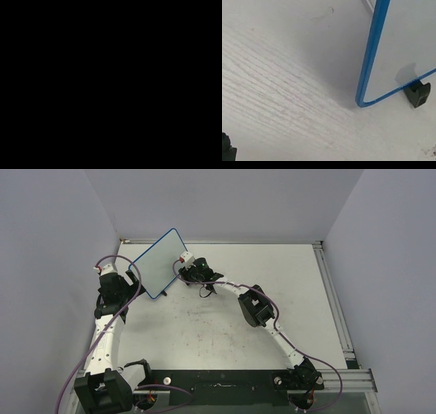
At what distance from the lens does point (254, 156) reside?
301 millimetres

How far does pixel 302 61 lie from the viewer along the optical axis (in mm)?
320

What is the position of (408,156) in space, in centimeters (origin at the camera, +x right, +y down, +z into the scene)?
(7.5, 7.2, 33.3)

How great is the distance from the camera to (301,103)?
316mm

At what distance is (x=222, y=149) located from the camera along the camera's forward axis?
135mm

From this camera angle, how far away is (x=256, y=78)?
1.015 feet

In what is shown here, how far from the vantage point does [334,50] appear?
0.33m

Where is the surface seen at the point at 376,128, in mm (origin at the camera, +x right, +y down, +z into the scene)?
(45, 44, 329)

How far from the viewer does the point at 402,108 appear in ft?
1.11

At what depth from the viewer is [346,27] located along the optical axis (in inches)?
13.13

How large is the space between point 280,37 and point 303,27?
23mm

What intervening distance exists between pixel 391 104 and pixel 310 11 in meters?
0.11

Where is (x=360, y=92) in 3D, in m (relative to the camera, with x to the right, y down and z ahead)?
(0.025, 0.010, 0.286)

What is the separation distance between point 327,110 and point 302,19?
83 mm

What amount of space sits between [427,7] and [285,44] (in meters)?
0.14

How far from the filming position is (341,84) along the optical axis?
32.6 cm
